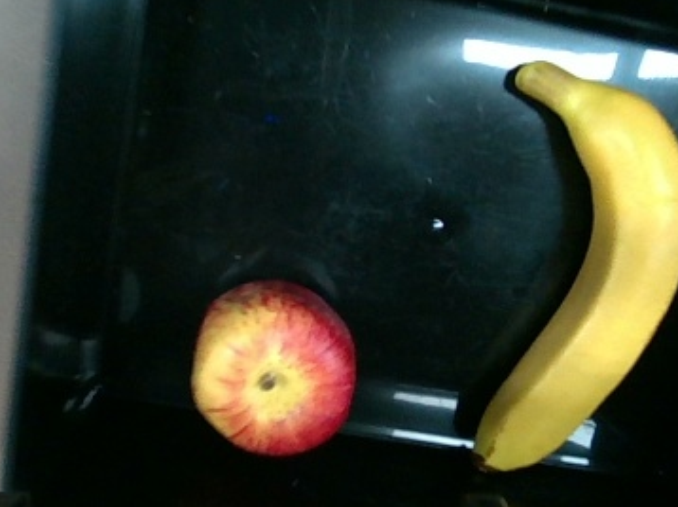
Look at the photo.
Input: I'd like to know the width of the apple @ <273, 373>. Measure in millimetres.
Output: About 65mm
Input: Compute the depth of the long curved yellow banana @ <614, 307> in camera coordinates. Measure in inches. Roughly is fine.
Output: About 12in
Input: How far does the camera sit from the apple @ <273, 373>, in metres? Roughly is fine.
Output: About 0.29m
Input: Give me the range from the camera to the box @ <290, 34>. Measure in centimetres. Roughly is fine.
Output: About 33cm
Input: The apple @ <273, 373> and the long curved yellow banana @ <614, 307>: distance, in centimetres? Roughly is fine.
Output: About 15cm
